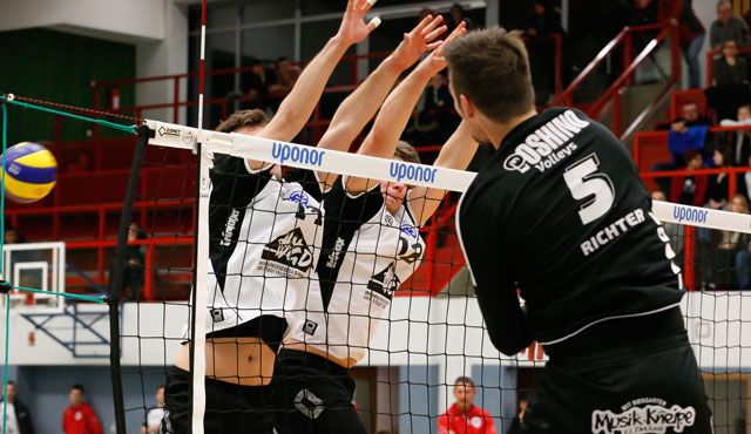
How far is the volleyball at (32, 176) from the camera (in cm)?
658.2
